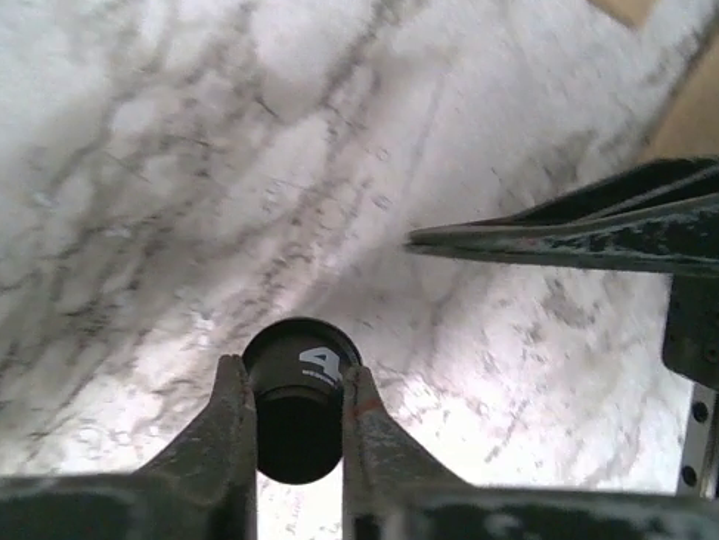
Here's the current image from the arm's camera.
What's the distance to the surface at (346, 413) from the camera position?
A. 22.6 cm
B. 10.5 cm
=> B.
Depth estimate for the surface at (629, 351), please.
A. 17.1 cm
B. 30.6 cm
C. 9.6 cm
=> B.
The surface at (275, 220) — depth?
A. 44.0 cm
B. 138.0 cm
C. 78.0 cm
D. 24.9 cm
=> D.
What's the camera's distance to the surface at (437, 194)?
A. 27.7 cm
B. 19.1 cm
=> A.
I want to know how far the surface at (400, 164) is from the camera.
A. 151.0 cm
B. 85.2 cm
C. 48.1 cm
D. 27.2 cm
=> D.
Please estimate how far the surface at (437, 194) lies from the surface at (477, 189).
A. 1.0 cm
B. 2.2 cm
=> B.
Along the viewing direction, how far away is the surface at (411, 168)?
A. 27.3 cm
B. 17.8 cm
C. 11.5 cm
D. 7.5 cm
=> A.
